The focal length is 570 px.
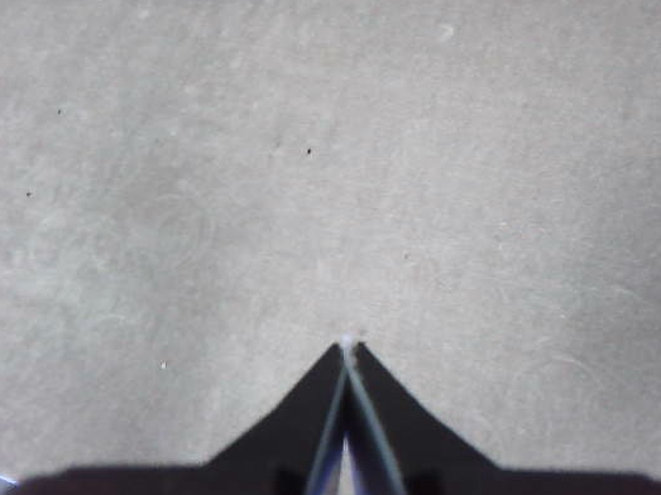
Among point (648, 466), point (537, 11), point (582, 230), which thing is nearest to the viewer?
point (648, 466)

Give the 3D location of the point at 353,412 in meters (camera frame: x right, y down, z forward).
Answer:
(0.004, 0.032, 0.109)

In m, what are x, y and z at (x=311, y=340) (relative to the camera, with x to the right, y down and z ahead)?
(-0.012, 0.057, 0.348)

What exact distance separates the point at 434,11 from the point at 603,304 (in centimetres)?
23.8

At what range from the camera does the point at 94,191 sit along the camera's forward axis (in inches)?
16.82

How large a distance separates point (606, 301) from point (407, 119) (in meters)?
0.171

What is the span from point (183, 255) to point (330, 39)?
192 millimetres

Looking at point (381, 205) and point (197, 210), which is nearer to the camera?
point (381, 205)

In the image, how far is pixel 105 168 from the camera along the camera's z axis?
0.433 meters

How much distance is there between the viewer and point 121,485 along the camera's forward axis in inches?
2.19

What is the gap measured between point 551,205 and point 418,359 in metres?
0.123

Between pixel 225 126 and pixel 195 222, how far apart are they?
0.077 meters

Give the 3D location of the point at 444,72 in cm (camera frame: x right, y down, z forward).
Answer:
(7.9, -12.1, 39.1)

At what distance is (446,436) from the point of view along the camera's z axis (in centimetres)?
8.8

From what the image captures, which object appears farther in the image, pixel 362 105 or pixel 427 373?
pixel 362 105

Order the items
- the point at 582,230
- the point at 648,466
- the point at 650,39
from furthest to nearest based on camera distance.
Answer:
1. the point at 650,39
2. the point at 582,230
3. the point at 648,466

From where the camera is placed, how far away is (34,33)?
1.649 ft

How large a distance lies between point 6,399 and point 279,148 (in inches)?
9.67

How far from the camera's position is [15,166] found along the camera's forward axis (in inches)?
17.87

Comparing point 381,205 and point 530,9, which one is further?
point 530,9

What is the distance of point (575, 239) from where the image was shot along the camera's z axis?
32.9 cm

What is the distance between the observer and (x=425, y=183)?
36.6 centimetres

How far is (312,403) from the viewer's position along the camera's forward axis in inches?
3.84
